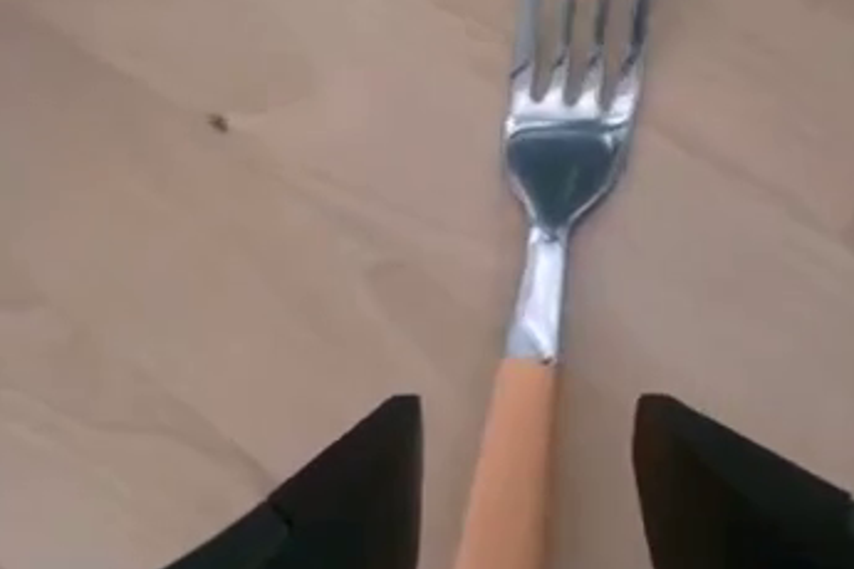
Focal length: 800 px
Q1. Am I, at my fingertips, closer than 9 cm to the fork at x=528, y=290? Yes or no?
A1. yes

